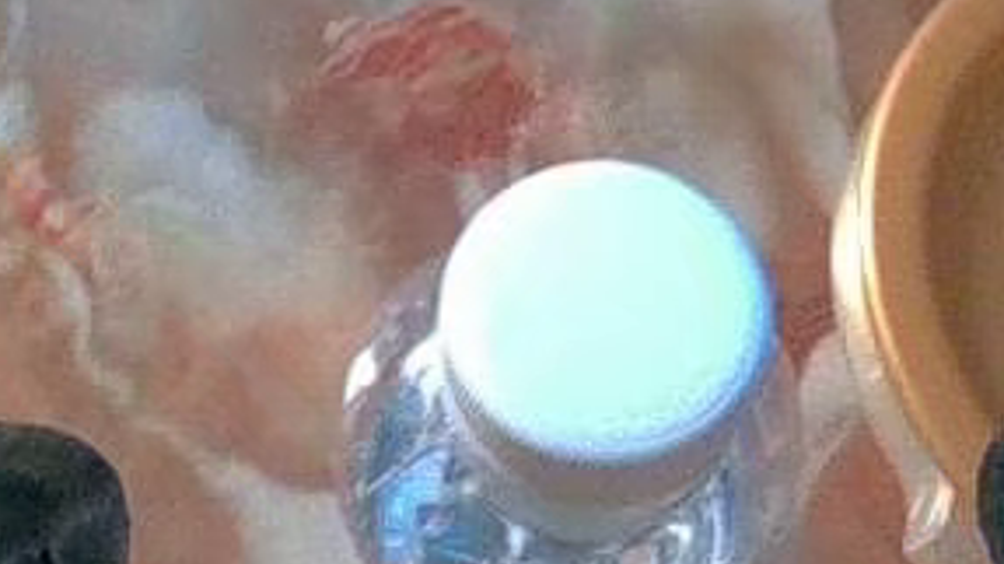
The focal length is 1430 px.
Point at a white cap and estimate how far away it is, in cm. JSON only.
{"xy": [606, 299], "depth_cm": 12.6}
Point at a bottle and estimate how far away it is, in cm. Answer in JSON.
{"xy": [568, 397], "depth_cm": 12.4}
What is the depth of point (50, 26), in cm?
29.1
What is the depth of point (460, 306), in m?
0.13
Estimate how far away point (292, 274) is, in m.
0.27
